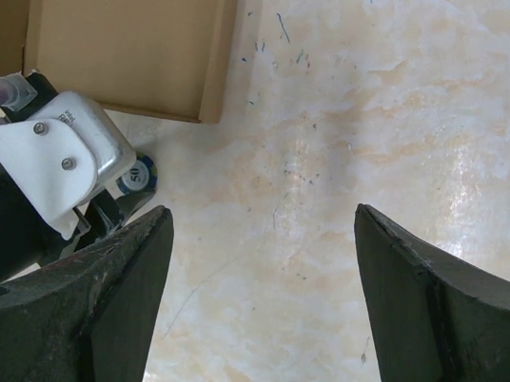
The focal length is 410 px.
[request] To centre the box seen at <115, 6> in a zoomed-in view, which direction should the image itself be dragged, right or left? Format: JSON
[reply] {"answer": "right"}
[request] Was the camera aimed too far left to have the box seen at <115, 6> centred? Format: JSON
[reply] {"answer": "no"}
